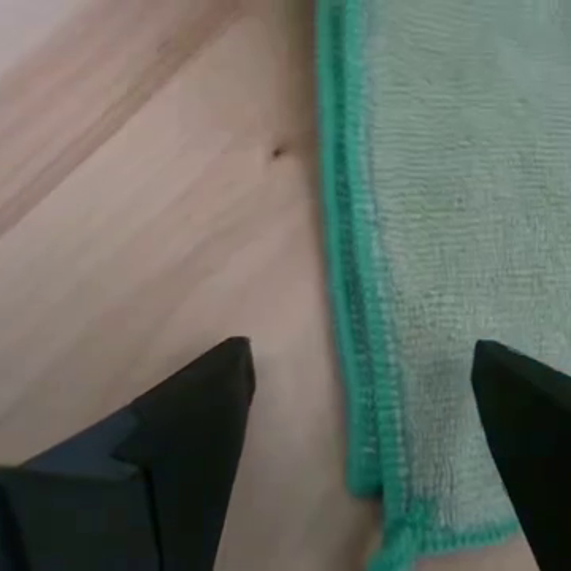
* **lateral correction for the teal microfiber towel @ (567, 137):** right
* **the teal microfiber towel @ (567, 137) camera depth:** 5.2 inches
